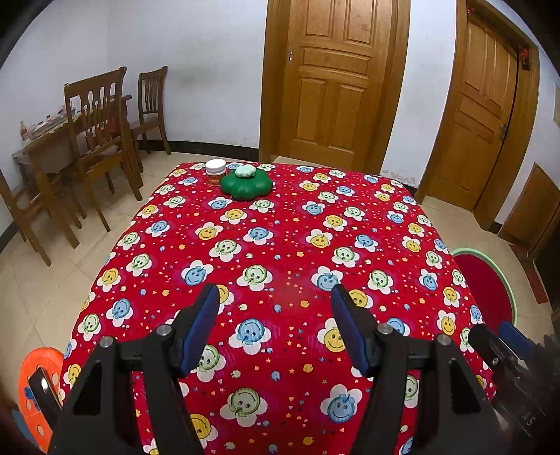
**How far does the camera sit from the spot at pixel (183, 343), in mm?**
68 mm.

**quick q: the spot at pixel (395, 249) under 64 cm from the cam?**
Yes.

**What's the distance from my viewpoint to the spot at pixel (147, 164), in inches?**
67.8 in.

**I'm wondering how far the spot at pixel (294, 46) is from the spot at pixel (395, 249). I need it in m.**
1.731 m.

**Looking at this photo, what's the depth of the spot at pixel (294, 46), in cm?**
121.3 cm.

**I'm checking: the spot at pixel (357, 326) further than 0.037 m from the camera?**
Yes.

